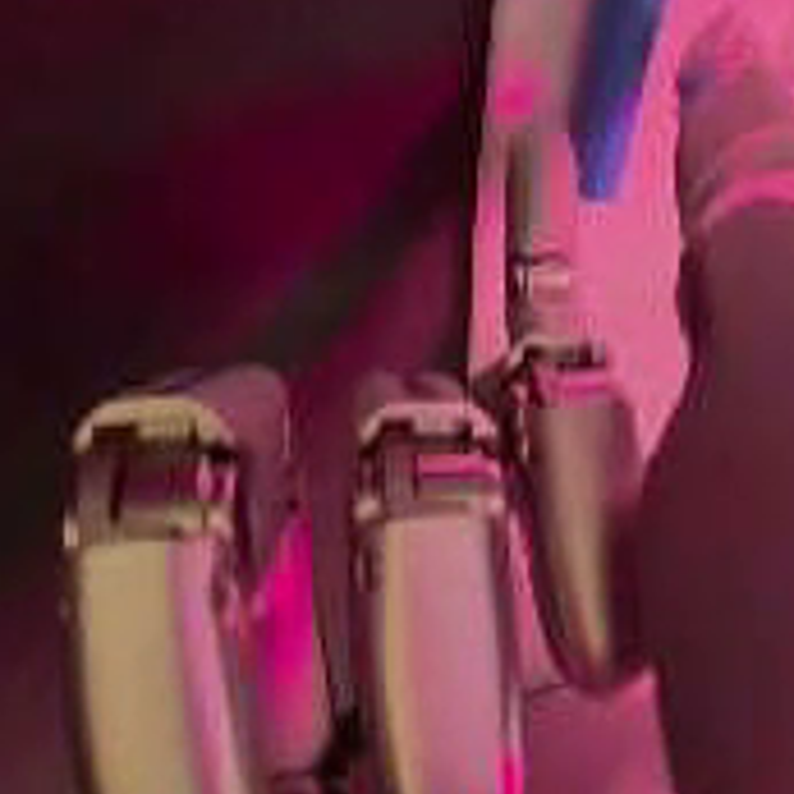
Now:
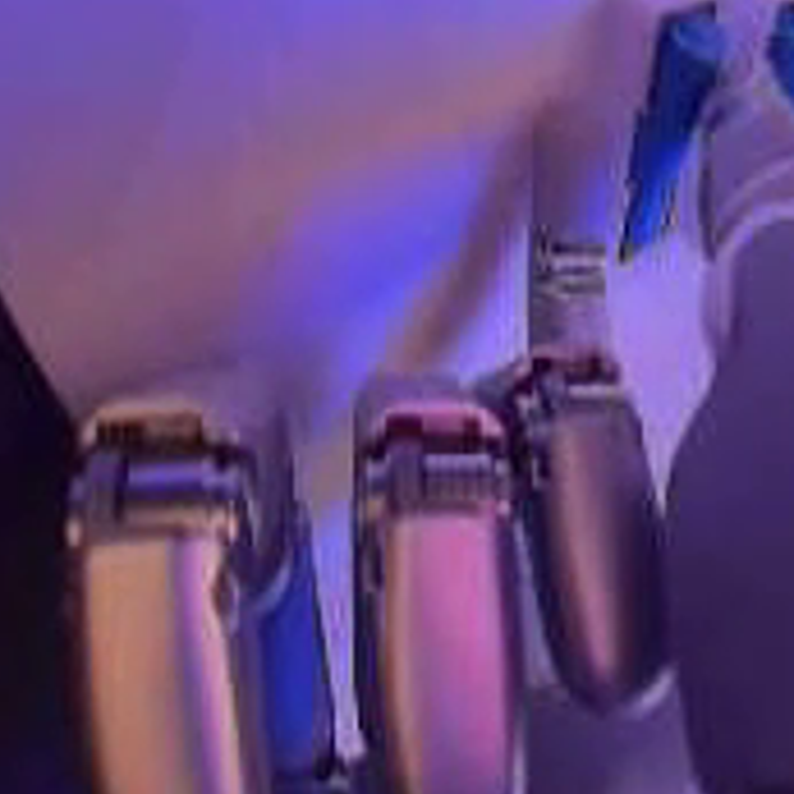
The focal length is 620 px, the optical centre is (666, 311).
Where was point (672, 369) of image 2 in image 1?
out of view
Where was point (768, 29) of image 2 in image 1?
out of view
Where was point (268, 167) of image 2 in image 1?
out of view
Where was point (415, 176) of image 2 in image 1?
out of view
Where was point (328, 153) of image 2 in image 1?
out of view
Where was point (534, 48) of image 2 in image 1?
out of view
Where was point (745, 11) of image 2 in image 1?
out of view
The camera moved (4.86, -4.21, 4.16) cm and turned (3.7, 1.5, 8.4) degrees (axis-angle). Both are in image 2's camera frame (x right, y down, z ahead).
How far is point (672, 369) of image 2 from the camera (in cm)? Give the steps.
In image 1: out of view, so can't triangulate
Depth by eye ~ 26.3 cm
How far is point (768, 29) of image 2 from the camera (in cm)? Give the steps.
In image 1: out of view, so can't triangulate
Depth by eye ~ 13.9 cm
